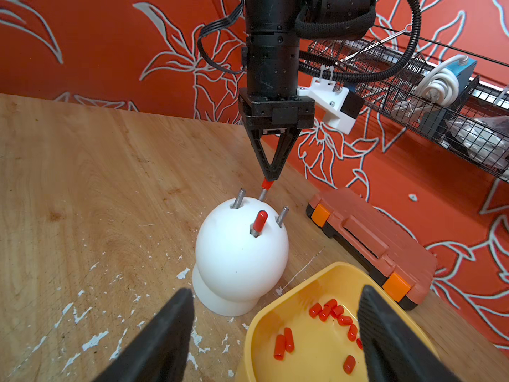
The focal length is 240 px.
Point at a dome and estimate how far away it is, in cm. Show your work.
Position in the image: (237, 261)
Endpoints: (203, 221), (270, 289)
Size in the image = √((270 - 203)² + (289 - 221)²) = 95 px
Physical size ≈ 10.7 cm
Depth = focal length × physical size / size in the image = 240 × 10.7 / 95 = 27.0 cm
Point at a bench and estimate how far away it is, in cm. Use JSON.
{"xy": [34, 183], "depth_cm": 33.0}
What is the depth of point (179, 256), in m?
0.335
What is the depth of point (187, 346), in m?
0.089
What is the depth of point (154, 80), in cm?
68.2
